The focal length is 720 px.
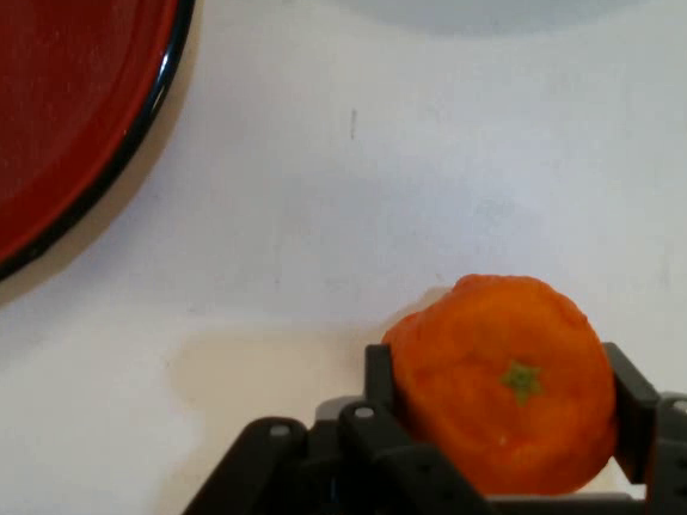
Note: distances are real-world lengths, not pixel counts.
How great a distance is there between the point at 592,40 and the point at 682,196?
0.062 m

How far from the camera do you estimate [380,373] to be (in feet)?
0.537

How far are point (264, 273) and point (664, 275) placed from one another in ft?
0.446

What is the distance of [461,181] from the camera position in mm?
248

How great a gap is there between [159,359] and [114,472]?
0.041 metres

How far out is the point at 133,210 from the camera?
0.253 meters

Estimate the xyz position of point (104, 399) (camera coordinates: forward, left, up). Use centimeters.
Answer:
(25.1, 8.2, -4.9)

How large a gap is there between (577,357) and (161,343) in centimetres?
14.8

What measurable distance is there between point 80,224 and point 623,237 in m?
0.186

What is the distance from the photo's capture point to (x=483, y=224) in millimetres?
247

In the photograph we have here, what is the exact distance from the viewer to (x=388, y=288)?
0.248 meters

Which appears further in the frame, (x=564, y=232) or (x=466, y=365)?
(x=564, y=232)

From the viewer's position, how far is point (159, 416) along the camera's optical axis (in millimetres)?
250

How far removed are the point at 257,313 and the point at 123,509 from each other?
0.262 ft

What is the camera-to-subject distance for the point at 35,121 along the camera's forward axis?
0.809 feet

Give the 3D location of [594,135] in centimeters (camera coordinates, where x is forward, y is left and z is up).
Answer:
(24.7, -8.6, 4.2)

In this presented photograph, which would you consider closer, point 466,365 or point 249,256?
point 466,365

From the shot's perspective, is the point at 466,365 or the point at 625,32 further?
the point at 625,32

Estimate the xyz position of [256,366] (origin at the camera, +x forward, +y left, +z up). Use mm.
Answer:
(249, 30, -37)

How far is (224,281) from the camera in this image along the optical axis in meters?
0.251

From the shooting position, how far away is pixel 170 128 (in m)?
0.253
